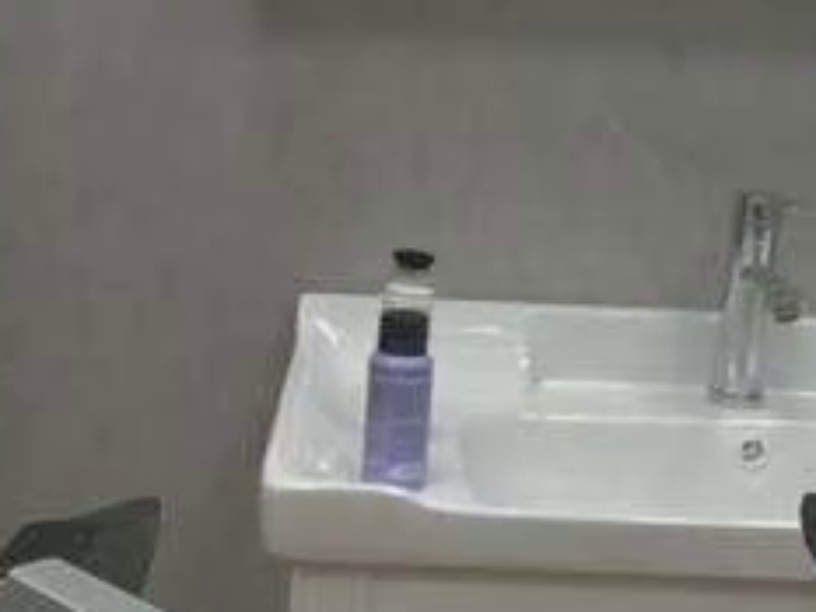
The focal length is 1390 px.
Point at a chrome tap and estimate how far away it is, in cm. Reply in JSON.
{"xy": [761, 295], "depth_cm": 118.2}
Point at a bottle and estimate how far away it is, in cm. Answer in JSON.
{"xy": [400, 396], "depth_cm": 91.5}
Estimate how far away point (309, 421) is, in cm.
99.4
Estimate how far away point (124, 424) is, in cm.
126.2
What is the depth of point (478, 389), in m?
1.186
